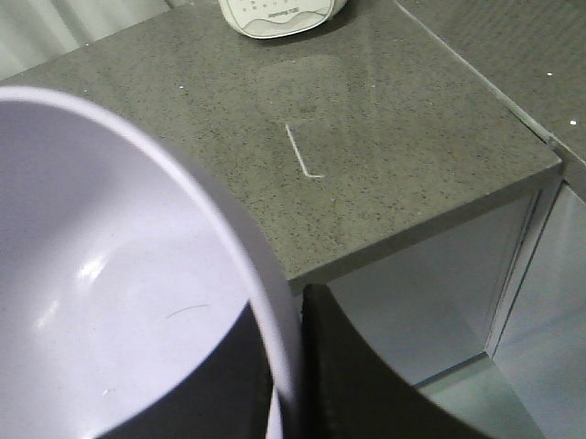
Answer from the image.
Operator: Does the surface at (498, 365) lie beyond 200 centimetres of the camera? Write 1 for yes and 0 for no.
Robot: 0
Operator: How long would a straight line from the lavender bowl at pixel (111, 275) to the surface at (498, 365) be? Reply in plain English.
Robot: The distance of the lavender bowl at pixel (111, 275) from the surface at (498, 365) is about 106.4 centimetres.
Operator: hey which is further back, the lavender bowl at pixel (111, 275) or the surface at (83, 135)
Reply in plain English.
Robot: Out of the lavender bowl at pixel (111, 275) and the surface at (83, 135), the one further from the camera is the lavender bowl at pixel (111, 275).
